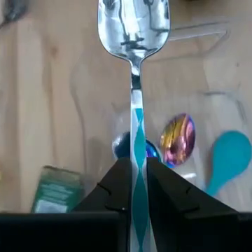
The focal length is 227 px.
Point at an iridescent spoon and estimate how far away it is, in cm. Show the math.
Pixel: (178, 139)
Endpoints: (177, 115), (177, 165)
Size in the image = 165 − 115 = 50 px
Actual size ≈ 5.2 cm
Distance = focal length × actual size / size in the image = 227 × 5.2 / 50 = 23.6 cm
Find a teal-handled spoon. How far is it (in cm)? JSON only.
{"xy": [134, 42], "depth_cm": 11.0}
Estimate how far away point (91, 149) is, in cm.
26.2
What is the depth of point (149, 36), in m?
0.109
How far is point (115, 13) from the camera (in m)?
0.110
